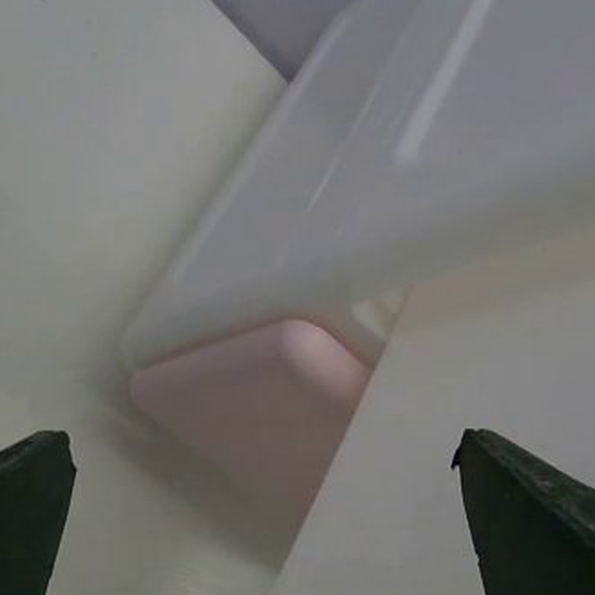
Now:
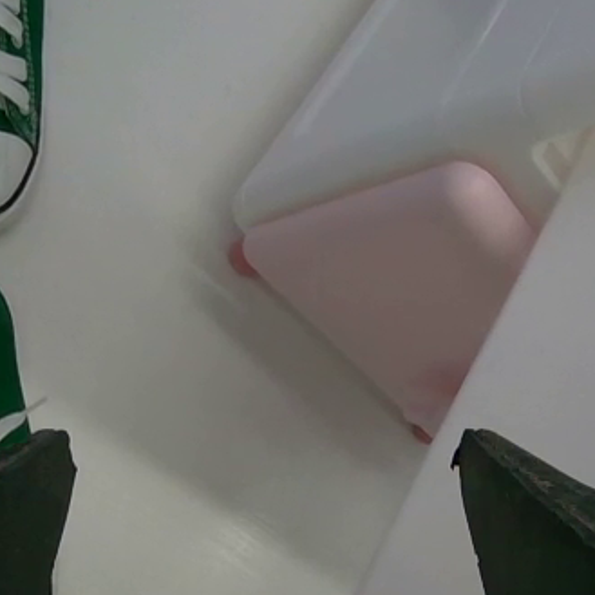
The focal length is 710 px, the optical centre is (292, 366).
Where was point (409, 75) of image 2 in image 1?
[261, 228]
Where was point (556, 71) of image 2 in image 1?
[359, 242]
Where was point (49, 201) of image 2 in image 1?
out of view
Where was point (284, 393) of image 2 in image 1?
[195, 515]
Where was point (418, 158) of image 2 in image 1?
[260, 314]
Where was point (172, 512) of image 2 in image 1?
out of view
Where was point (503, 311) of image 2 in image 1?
[335, 462]
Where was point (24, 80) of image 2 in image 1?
out of view
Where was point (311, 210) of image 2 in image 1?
[181, 357]
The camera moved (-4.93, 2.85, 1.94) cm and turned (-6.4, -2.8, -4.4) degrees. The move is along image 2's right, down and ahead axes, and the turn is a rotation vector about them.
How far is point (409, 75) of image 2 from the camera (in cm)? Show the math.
Match in image 1: (261, 228)
Lens distortion: small
Without the rotation = (261, 228) rotated by (6.4, 2.8, 4.4) degrees = (309, 143)
Shift in x = 309 - 409 = -100 px
Pixels from centre = 309 - 292 = 17 px
Depth = (focal length · move right - pixels from centre · move ahead) / shift = (710 · (-4.93) - 17 · 1.94) / (-100) = (-3500.3 - 32.98) / (-100) = -3533.28 / (-100) = 35.3 cm
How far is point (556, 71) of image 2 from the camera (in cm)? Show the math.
Match in image 1: (359, 242)
Lens distortion: small
Without the rotation = (359, 242) rotated by (6.4, 2.8, 4.4) degrees = (409, 164)
Shift in x = 409 - 556 = -147 px
Pixels from centre = 409 - 292 = 117 px
Depth = (focal length · move right - pixels from centre · move ahead) / shift = (710 · (-4.93) - 117 · 1.94) / (-147) = (-3500.3 - 226.98) / (-147) = -3727.28 / (-147) = 25.4 cm
